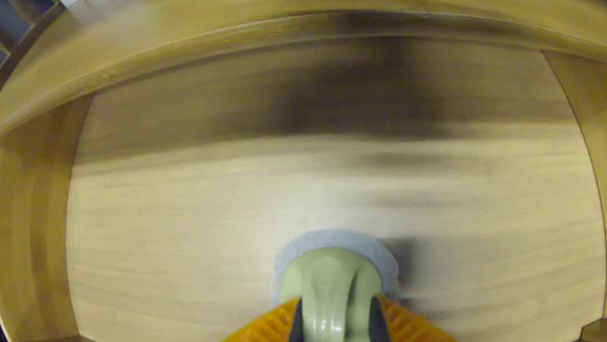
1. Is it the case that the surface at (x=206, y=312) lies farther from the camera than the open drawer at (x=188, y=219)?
nope
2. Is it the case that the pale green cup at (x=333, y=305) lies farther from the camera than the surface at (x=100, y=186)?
nope
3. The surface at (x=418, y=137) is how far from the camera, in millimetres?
196 millimetres, roughly.
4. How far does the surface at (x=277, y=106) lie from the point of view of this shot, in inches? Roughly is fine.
The depth is 9 inches.
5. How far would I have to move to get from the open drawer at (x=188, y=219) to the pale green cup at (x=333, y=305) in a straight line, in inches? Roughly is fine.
About 5 inches apart.
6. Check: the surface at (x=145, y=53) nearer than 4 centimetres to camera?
nope
